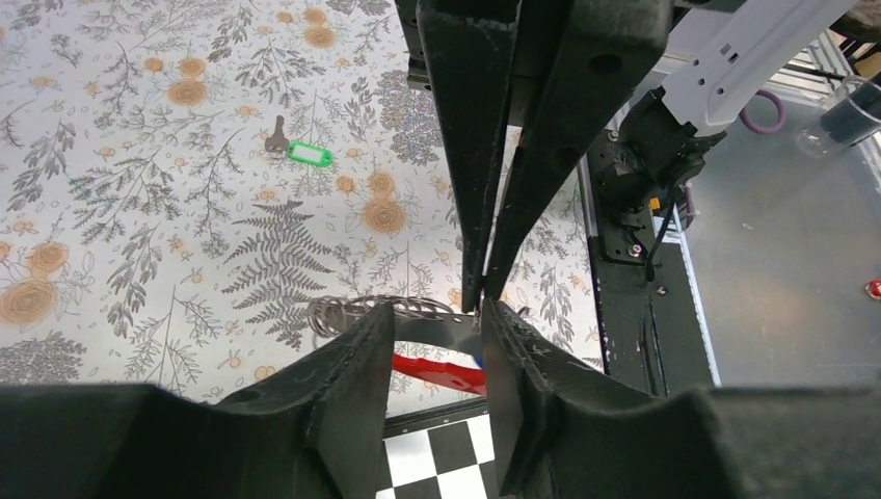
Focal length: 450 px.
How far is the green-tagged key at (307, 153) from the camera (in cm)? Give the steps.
Actual size ≈ 5.1 cm
Endpoints: (288, 148), (333, 161)
Apparent size = √((333 - 288)² + (161 - 148)²) = 47 px
Depth = focal length · actual size / apparent size = 450 · 5.1 / 47 = 48.8 cm
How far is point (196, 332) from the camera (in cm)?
38.6
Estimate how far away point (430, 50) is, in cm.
10.1
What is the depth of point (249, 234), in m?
0.438
